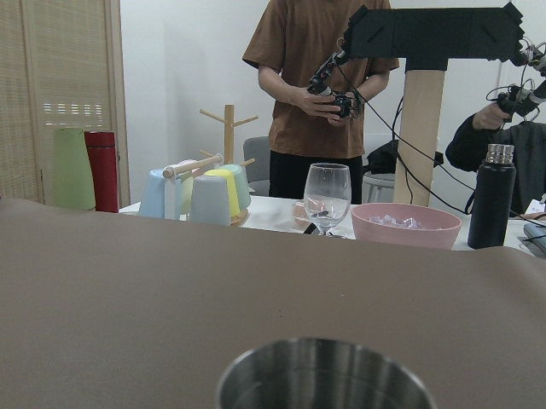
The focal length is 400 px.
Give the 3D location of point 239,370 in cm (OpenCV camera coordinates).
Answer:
(-0.9, 4.1, 9.9)

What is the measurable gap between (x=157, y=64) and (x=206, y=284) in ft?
8.089

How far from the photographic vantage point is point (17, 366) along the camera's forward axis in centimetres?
26.9

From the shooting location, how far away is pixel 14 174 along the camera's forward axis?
138.0cm

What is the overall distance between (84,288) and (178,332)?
0.131 meters

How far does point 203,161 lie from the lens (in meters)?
0.801

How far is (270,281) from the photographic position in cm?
41.9

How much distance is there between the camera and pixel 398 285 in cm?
42.0

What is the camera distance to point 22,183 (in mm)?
1415

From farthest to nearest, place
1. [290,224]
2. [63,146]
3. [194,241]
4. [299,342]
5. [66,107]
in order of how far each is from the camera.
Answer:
1. [66,107]
2. [290,224]
3. [63,146]
4. [194,241]
5. [299,342]

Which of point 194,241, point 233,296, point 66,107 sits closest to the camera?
point 233,296

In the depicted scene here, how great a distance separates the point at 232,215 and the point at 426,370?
521 mm

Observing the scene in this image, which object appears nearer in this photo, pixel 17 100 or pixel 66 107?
pixel 17 100

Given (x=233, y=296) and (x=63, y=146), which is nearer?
(x=233, y=296)

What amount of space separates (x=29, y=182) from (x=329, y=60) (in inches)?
45.21

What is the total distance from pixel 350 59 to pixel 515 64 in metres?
0.433

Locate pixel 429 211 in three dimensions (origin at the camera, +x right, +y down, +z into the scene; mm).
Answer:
(315, 10, 802)

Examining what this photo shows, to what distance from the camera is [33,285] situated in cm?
39.0

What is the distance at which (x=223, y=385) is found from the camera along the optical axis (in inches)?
3.59

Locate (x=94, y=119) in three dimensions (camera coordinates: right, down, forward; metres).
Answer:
(-0.782, -0.381, 1.732)

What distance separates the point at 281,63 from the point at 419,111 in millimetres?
616

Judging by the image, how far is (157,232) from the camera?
56.6cm
